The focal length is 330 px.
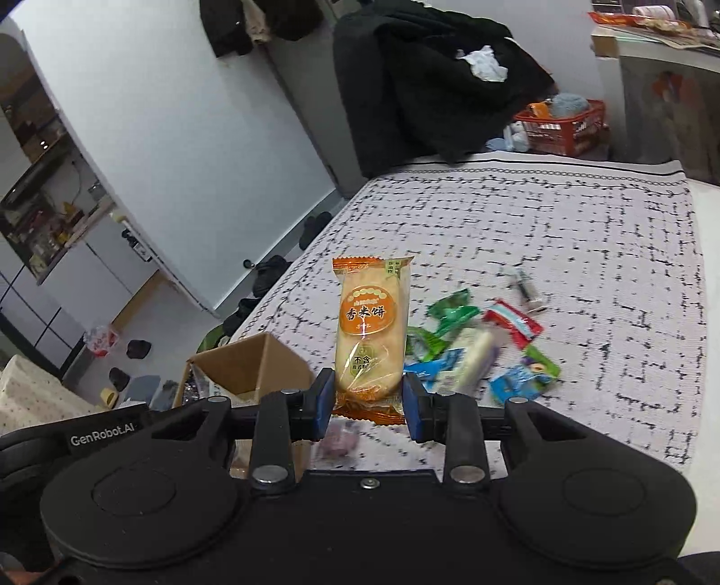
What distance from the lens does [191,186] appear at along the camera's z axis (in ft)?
4.059

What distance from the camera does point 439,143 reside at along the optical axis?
22.94 inches

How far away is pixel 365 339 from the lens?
144 millimetres

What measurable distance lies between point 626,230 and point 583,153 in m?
0.267

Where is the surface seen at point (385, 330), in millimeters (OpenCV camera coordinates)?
(7, 15, 146)

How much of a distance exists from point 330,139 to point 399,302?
62.54 inches

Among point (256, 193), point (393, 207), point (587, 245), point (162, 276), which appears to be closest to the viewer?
point (587, 245)

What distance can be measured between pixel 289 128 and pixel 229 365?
1450 mm

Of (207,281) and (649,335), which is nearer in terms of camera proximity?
(649,335)

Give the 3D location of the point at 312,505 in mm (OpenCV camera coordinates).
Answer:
(-10, 36, 50)

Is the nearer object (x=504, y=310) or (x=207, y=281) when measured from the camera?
(x=504, y=310)

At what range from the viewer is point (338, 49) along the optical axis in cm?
58.8

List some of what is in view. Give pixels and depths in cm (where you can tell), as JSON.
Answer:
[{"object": "box", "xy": [252, 360]}, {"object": "patterned tablecloth", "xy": [563, 234], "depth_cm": 38.6}, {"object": "orange rice cracker packet", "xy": [371, 324], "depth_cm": 14.8}]

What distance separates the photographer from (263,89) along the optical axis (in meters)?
1.330

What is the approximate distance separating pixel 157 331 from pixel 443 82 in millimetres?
1945

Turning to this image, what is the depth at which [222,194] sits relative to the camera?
53.01 inches

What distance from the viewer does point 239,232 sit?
1452mm

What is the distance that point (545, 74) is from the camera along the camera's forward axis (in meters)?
0.581
